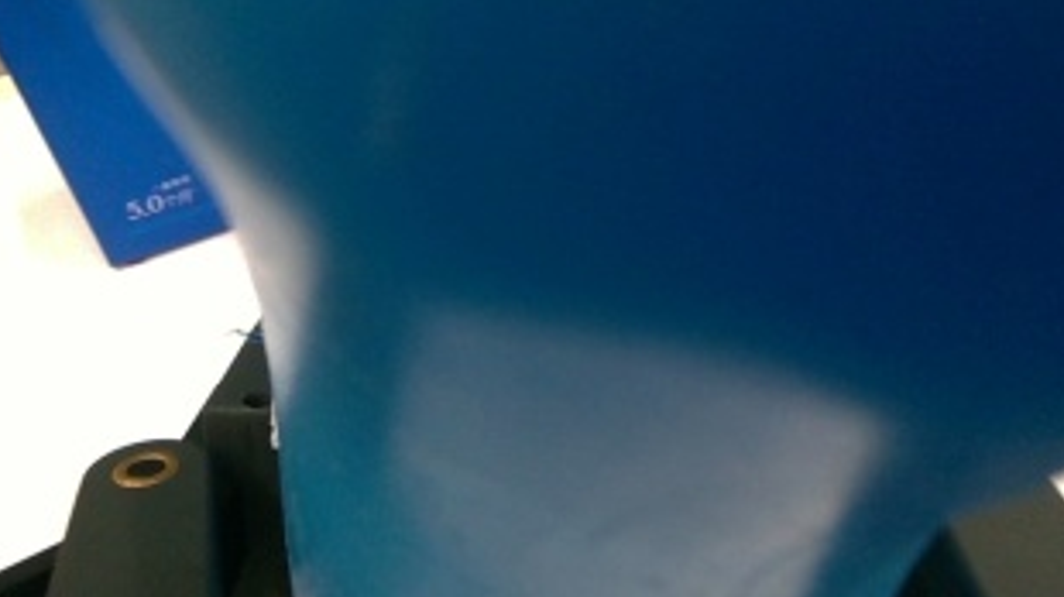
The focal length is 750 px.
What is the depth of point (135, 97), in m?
0.329
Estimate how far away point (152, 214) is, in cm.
36.8
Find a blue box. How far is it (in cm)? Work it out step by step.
Position in the image: (104, 108)
Opposite edges: (31, 111), (116, 66)
Size in the image = sqrt((116 - 31)**2 + (111 - 66)**2) = 96 px
Actual size ~ 4.0 cm
Depth = focal length * actual size / size in the image = 750 * 4.0 / 96 = 31.2 cm
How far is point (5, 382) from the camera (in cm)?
33.3
